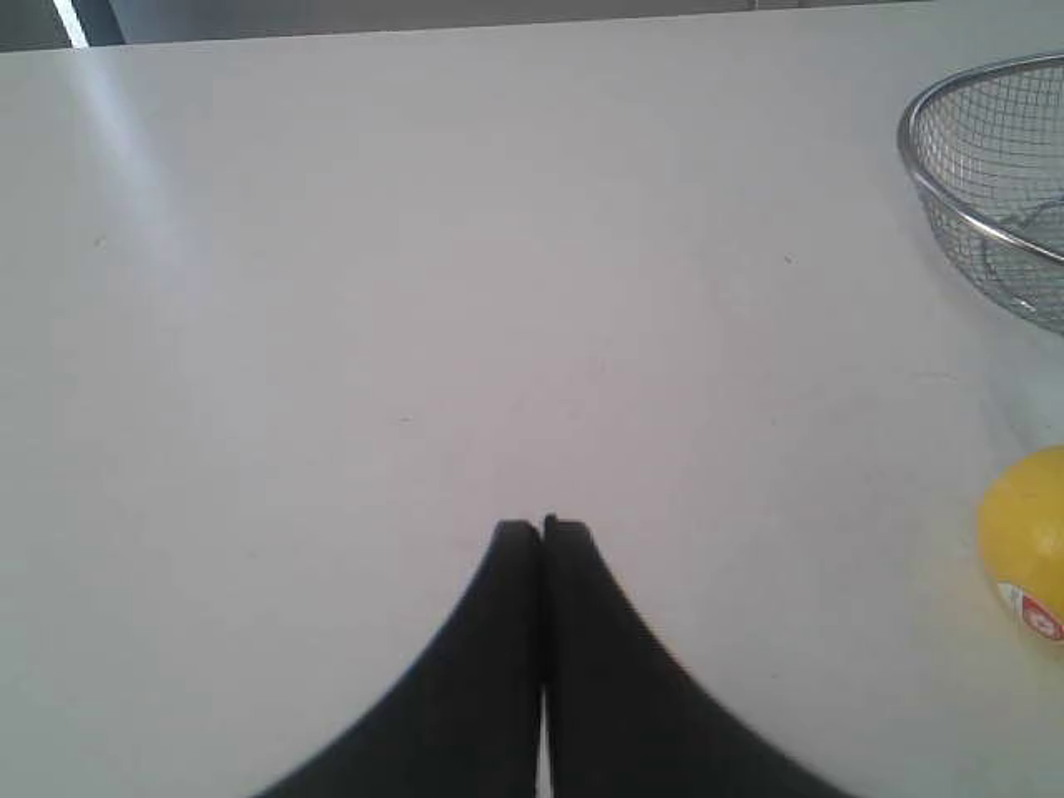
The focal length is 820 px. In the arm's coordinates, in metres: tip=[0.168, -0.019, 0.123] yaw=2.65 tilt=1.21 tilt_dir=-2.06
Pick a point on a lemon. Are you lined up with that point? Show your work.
Lemon: pixel (1021, 514)
Spot straight below the gripper: below the image
Offset right in the image ≈ 0.138 m
Offset up in the image ≈ 0.081 m
Image right, in the arm's axes = (cos(yaw), sin(yaw)) = (cos(2.65), sin(2.65)) = (-0.882, 0.472)
Image up, in the arm's axes = (-sin(yaw), cos(yaw)) = (-0.472, -0.882)
Move = offset right * image right + offset up * image up = 0.138 * (-0.882, 0.472) + 0.081 * (-0.472, -0.882) = (-0.160, -0.006) m
Target = tip + move = (0.168, -0.019) + (-0.160, -0.006) = (0.008, -0.025) m
Length of the move = sqrt((-0.160)^2 + (-0.006)^2) = 0.160 m
Lined up (within 0.02 m)? 0.160 >= 0.02, so no
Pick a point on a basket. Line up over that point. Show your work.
Basket: pixel (981, 140)
Spot straight below the gripper: below the image
Offset right in the image ≈ 0.222 m
Offset up in the image ≈ 0.315 m
Image right, in the arm's axes = (cos(yaw), sin(yaw)) = (cos(2.65), sin(2.65)) = (-0.882, 0.472)
Image up, in the arm's axes = (-sin(yaw), cos(yaw)) = (-0.472, -0.882)
Move = offset right * image right + offset up * image up = 0.222 * (-0.882, 0.472) + 0.315 * (-0.472, -0.882) = (-0.344, -0.173) m
Target = tip + move = (0.168, -0.019) + (-0.344, -0.173) = (-0.176, -0.192) m
Length of the move = sqrt((-0.344)^2 + (-0.173)^2) = 0.385 m
Lined up before the move (within 0.02 m)? 0.385 >= 0.02, so no
